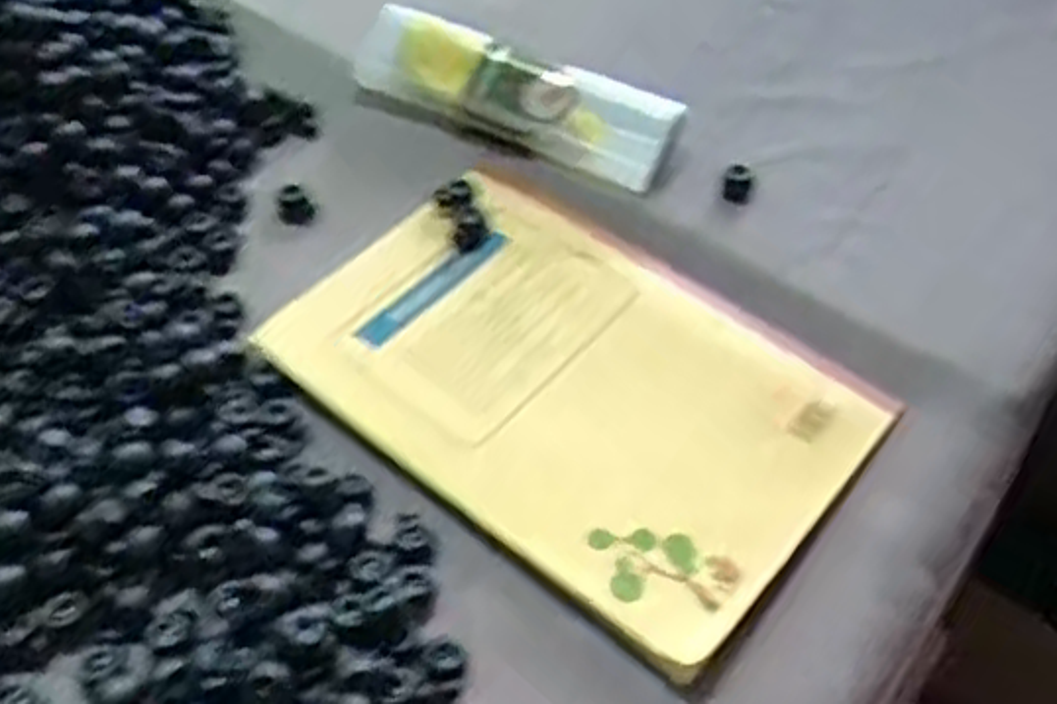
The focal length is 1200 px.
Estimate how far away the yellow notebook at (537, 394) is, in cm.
45.3
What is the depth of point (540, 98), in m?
0.522
